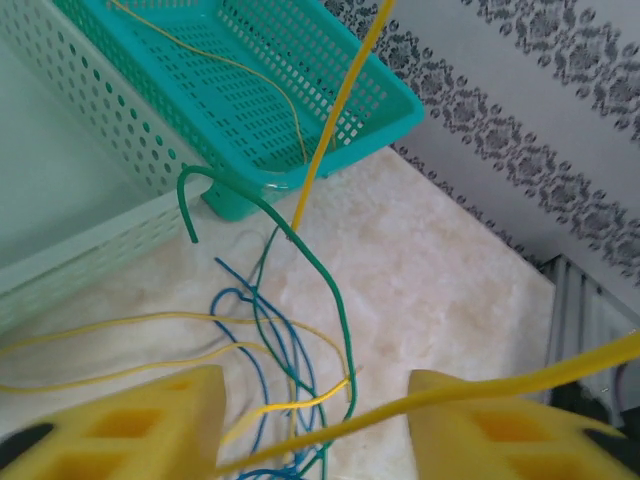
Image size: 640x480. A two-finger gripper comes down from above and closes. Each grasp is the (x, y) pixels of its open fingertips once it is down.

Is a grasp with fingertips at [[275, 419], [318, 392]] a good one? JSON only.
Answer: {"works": false, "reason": "slips"}

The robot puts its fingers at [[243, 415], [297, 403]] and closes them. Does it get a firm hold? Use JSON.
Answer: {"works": false, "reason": "too_narrow"}

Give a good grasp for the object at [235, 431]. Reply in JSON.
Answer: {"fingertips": [[264, 380], [279, 439]]}

